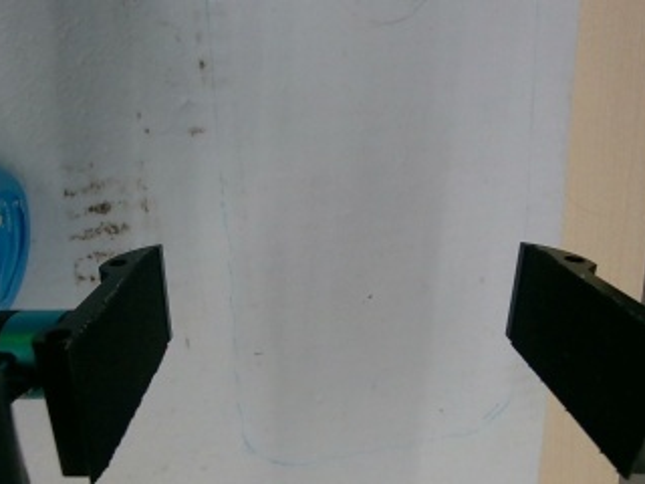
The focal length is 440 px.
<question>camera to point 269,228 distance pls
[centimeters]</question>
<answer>Close to 23cm.</answer>
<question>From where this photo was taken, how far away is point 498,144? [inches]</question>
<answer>It's about 10in away.</answer>
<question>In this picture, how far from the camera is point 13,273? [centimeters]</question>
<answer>The depth is 19cm.</answer>
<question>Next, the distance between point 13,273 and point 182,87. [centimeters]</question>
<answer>Around 12cm.</answer>
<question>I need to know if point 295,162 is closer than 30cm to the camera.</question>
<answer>yes</answer>
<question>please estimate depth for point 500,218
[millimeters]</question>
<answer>The camera is 270mm from point 500,218.</answer>
